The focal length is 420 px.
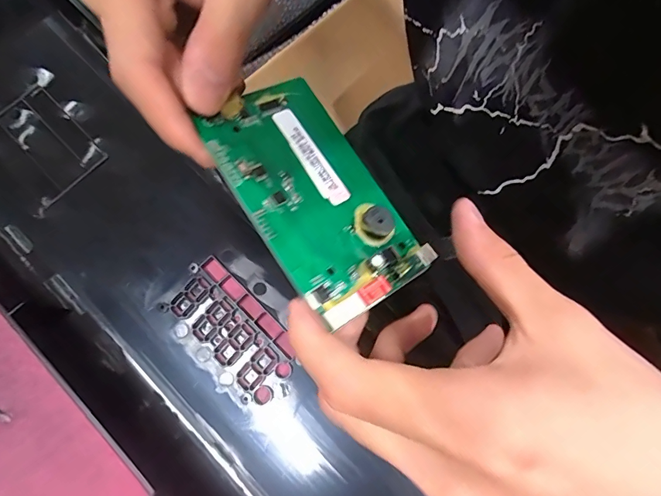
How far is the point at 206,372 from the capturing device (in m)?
0.236

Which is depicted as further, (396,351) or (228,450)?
(228,450)

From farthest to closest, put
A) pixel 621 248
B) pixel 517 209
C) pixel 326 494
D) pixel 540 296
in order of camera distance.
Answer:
pixel 517 209, pixel 621 248, pixel 326 494, pixel 540 296

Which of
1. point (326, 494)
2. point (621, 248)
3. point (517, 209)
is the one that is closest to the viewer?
point (326, 494)

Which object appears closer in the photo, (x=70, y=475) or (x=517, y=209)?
(x=70, y=475)

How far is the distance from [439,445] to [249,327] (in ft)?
0.498

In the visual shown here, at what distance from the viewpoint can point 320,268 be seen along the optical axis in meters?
0.170

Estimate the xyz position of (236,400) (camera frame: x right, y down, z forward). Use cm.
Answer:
(-5.2, 8.5, 23.0)

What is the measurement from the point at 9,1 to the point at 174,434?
1.042 feet

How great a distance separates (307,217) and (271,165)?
1.05 inches

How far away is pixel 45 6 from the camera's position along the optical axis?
0.999ft

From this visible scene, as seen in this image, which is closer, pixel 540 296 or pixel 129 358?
pixel 540 296

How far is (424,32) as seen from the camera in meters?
0.323

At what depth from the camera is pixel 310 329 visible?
142mm

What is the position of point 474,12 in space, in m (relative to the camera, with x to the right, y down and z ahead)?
(0.099, -0.162, 0.297)

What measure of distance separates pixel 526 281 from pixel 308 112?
0.118 metres

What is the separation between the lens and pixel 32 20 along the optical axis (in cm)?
30.1

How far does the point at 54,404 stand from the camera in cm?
23.3

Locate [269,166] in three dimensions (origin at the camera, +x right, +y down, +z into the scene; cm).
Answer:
(-2.6, -3.4, 17.8)

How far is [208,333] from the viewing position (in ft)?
0.784

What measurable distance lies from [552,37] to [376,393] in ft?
0.836

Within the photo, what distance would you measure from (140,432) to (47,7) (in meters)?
0.297

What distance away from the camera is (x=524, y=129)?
1.050 feet
